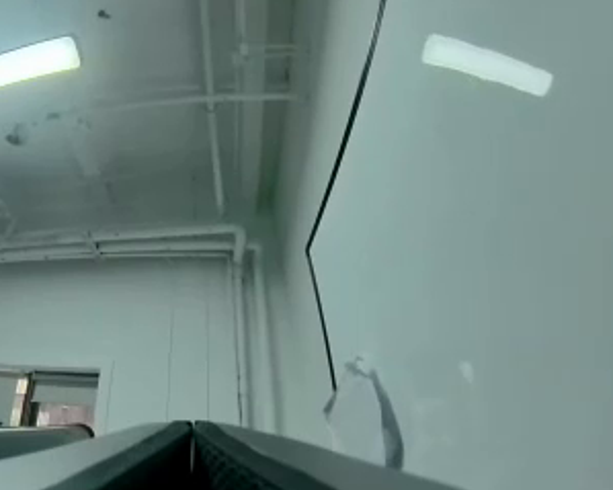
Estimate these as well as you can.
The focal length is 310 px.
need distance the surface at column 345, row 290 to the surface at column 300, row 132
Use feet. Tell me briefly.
~5.4 ft

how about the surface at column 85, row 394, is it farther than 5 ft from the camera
yes

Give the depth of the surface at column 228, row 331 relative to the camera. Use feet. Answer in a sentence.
That's 7.9 ft.

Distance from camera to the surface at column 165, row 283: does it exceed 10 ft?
no

